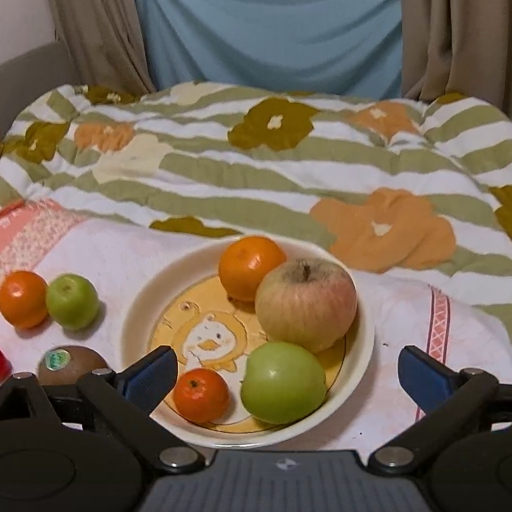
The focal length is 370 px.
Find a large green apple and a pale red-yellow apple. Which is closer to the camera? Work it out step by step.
Large green apple: at (283, 385), depth ≈ 21.4 cm
Pale red-yellow apple: at (305, 301), depth ≈ 24.2 cm
Depths: 21.4 < 24.2
Answer: large green apple
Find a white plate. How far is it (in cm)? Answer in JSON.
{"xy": [163, 312], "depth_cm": 31.6}
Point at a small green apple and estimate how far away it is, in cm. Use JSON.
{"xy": [71, 297], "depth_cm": 29.1}
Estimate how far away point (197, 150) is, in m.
0.930
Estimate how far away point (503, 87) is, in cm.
95.1
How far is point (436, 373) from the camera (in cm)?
10.5
